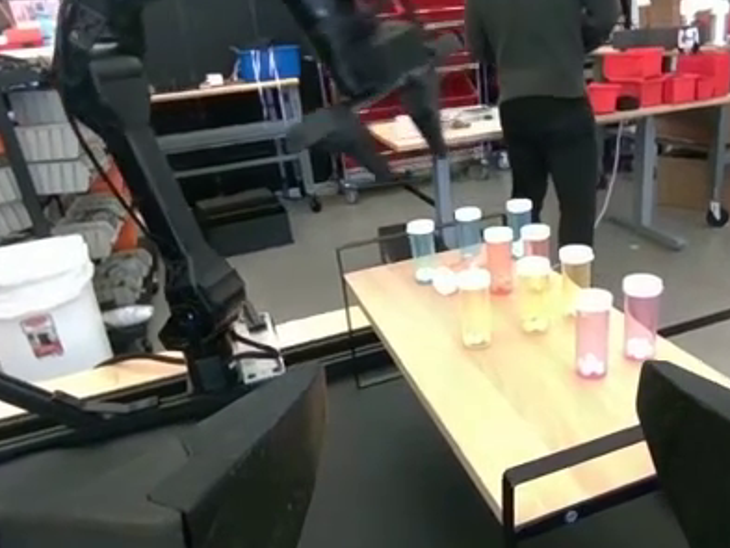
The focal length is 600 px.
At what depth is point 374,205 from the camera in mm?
4449

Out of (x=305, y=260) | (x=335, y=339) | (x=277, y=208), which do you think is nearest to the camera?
(x=335, y=339)

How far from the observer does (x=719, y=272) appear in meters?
2.717

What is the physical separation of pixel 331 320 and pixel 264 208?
3166 mm

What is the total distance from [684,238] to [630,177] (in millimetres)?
740

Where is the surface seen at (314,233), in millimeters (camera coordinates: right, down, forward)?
(-322, -270, 4041)

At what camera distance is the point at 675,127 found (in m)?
3.224

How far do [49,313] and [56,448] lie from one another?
178.5cm

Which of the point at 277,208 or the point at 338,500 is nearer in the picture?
the point at 338,500

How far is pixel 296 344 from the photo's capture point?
796mm

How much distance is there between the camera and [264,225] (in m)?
3.841

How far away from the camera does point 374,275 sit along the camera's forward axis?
25.45 inches

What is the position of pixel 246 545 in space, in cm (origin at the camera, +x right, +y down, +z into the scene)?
(-1.4, 3.2, 7.3)

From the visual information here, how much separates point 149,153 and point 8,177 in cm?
211.4

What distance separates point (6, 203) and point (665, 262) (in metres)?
2.944

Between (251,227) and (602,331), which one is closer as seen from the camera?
(602,331)

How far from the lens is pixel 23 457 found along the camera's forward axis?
67.3 centimetres

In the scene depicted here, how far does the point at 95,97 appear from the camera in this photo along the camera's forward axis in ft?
2.025

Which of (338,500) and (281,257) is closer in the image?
(338,500)

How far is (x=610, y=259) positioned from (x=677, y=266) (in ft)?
1.087

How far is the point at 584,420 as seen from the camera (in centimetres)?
37.2

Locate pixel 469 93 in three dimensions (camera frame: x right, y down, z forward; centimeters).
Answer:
(77.4, -132.9, 438.6)

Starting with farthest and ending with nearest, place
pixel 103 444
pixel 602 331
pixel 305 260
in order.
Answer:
pixel 305 260
pixel 103 444
pixel 602 331
